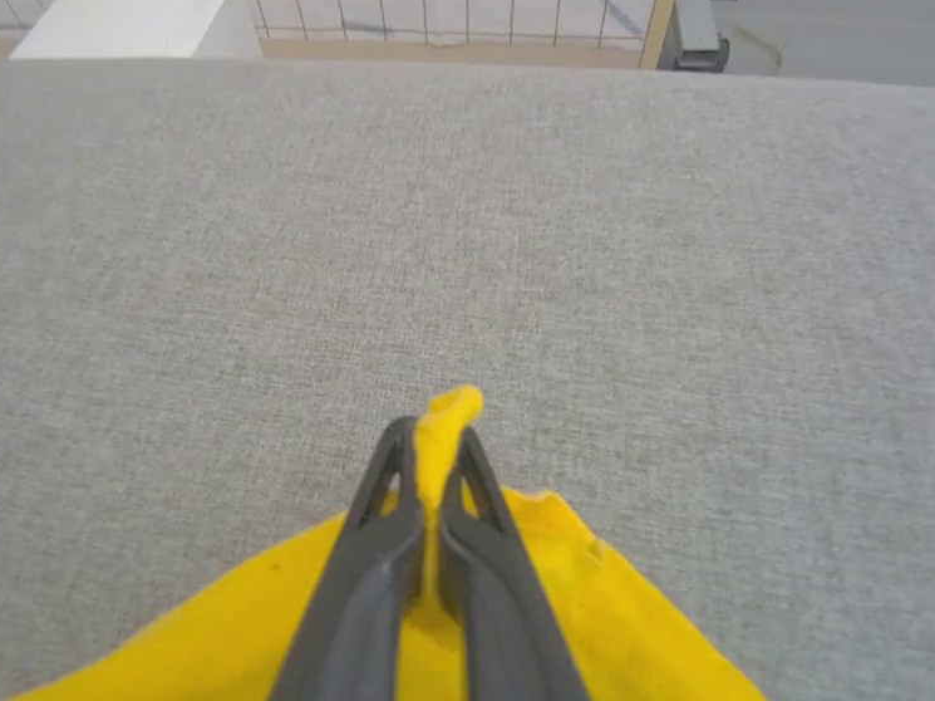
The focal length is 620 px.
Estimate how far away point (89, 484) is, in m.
0.144
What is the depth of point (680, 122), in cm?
20.4
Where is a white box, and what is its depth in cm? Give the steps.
Pixel: (134, 21)
Edge pixels: (40, 18), (248, 17)
Apparent size = √((248 − 40)² + (18 − 17)²) = 208 px
True size ≈ 23.8 cm
Distance from the camera = focal length × true size ÷ apparent size = 620 × 23.8 ÷ 208 = 70.9 cm
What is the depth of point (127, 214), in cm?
19.4
